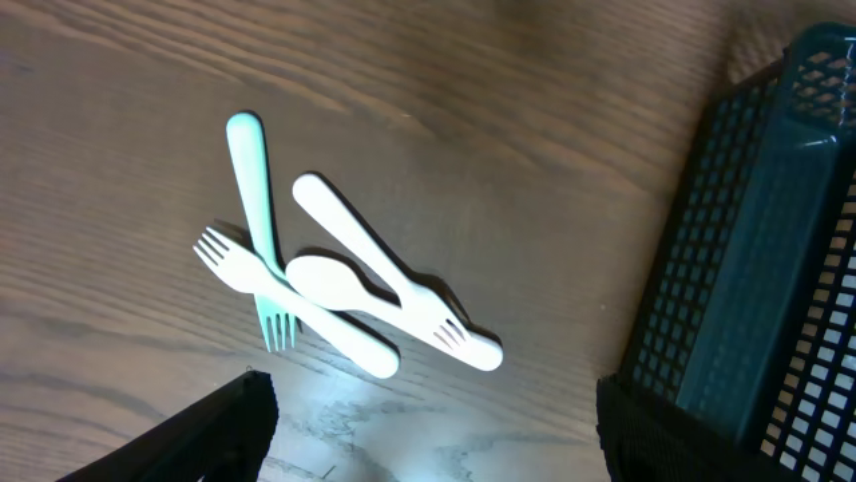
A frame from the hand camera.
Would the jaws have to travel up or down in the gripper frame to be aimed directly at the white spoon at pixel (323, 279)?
down
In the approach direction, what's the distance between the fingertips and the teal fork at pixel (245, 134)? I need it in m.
0.219
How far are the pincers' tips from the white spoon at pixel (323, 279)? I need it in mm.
211
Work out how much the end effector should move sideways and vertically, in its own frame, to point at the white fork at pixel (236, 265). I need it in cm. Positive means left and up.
[12.8, -6.7]
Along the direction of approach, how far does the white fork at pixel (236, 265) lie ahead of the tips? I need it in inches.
7.0
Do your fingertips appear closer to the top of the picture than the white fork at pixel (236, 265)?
no
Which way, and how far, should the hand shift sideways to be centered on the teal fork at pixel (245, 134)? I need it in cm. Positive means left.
12.4
